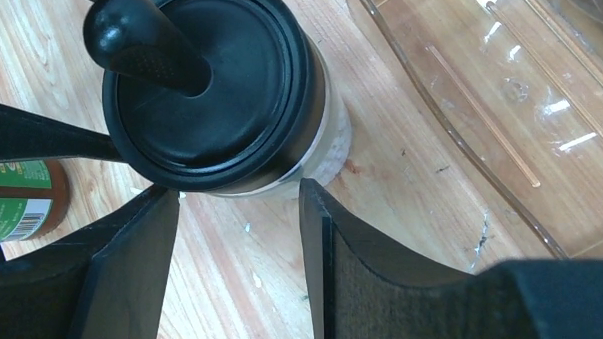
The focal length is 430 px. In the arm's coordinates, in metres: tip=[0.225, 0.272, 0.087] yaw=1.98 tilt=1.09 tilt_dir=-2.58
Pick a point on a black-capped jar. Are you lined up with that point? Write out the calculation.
Black-capped jar: pixel (214, 85)
Where the gripper would land if lowered vertically: (236, 188)
Gap right in the picture ≈ 0.008 m (measured parallel to the ground, though from here the point appears left of the landing spot)
Gap up in the picture ≈ 0.023 m
Picture right, in the arm's axes = (cos(yaw), sin(yaw)) = (cos(1.98), sin(1.98)) = (-0.398, 0.917)
Picture up, in the arm's axes = (-sin(yaw), cos(yaw)) = (-0.917, -0.398)
Move = gap right · picture right + gap up · picture up = 0.008 · (-0.398, 0.917) + 0.023 · (-0.917, -0.398) = (-0.024, -0.002) m
New position = tip + move = (0.225, 0.272) + (-0.024, -0.002) = (0.201, 0.270) m
Length of the move = √((-0.024)² + (-0.002)²) = 0.024 m
Lined up (within 0.02 m)? 0.024 ≥ 0.02, so no
